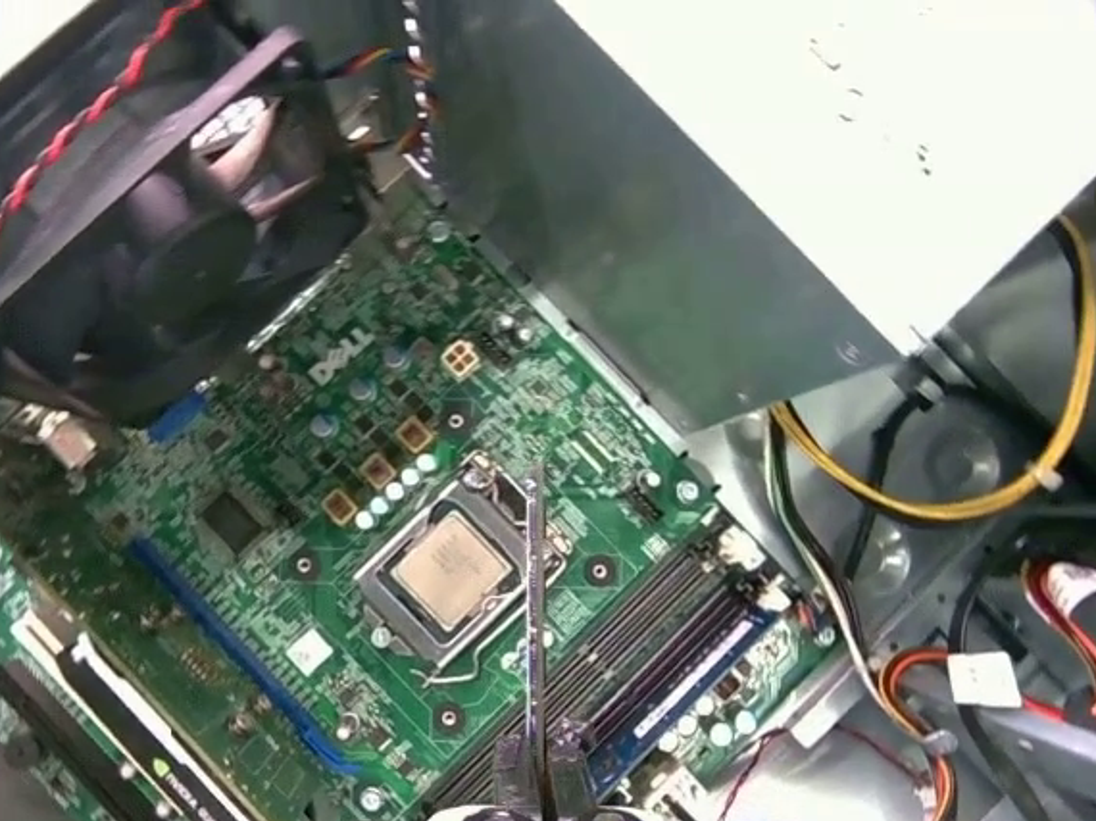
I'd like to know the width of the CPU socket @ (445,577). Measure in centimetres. 5.9 centimetres
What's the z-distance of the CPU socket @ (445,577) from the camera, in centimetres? 26.7 centimetres
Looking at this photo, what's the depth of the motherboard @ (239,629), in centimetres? 27.1 centimetres
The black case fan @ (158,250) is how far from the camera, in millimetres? 163 millimetres
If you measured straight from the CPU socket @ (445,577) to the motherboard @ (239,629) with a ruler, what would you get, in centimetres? 7.6 centimetres
